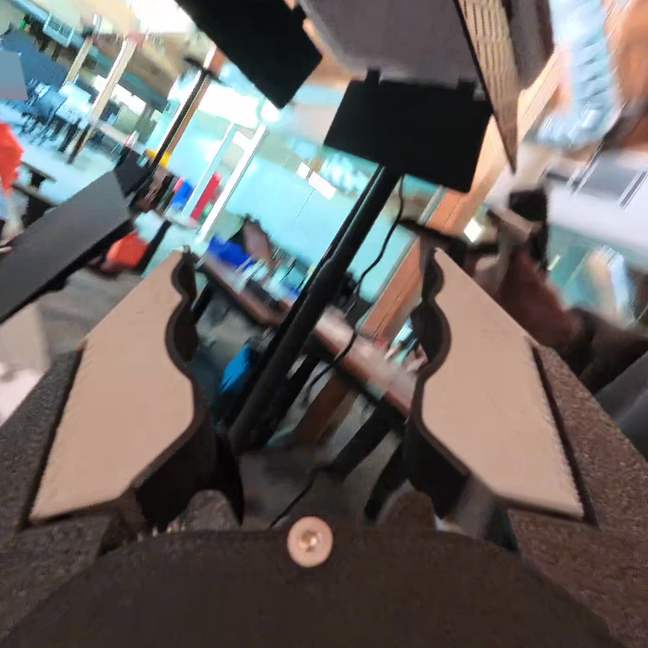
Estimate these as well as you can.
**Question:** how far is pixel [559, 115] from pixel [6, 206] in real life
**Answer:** 3.0 meters.

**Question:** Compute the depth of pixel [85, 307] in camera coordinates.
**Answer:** 2.7 meters.

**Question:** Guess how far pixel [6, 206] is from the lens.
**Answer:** 0.8 meters.

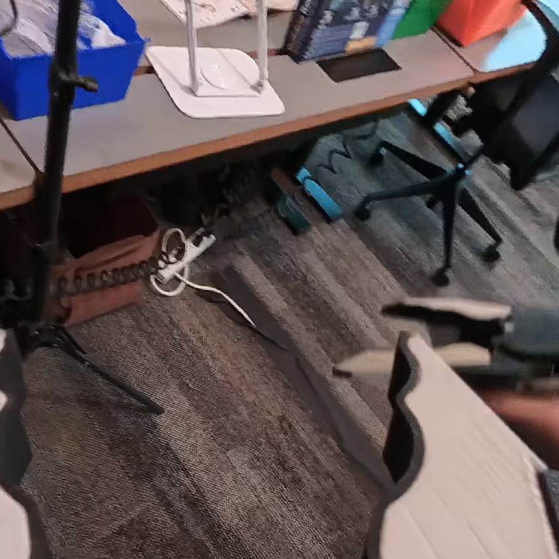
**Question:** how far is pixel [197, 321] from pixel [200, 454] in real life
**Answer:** 0.4 meters.

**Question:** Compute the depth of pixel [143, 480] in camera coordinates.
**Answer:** 1.2 meters.

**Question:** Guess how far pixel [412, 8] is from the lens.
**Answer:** 1.4 meters.

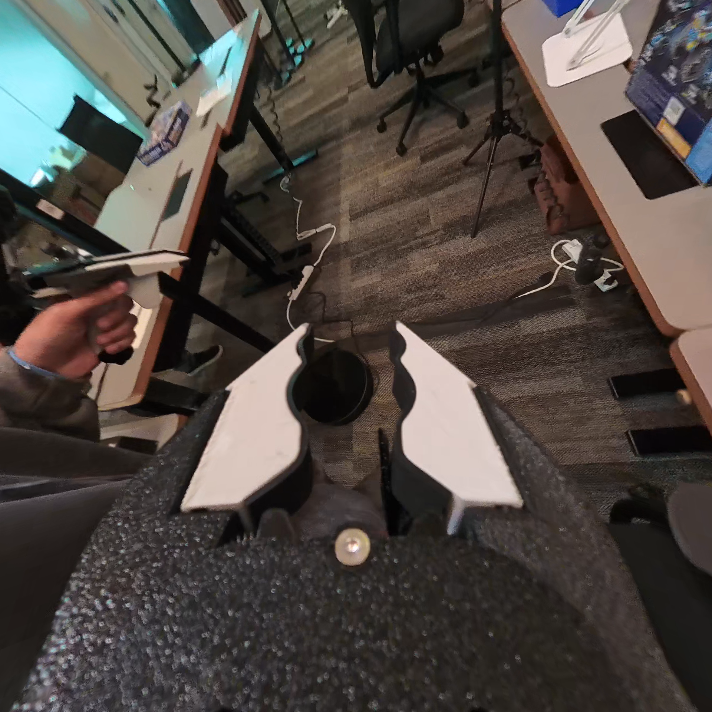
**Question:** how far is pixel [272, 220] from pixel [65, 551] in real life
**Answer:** 2.6 meters.

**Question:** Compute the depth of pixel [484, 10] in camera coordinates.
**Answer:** 2.2 meters.

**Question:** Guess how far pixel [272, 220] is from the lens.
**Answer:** 2.4 meters.

